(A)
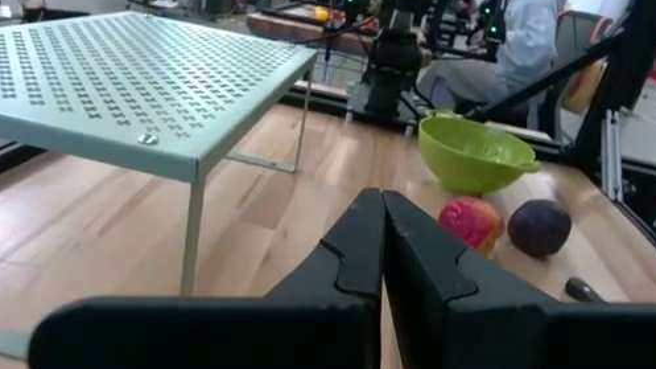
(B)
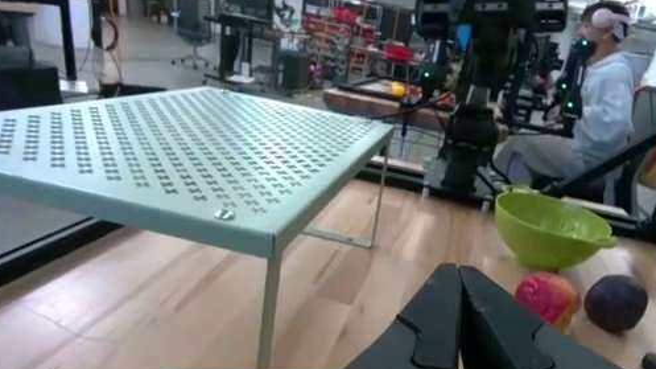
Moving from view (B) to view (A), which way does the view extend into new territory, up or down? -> Down.
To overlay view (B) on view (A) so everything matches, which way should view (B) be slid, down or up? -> Up.
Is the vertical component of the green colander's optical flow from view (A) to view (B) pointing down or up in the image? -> Down.
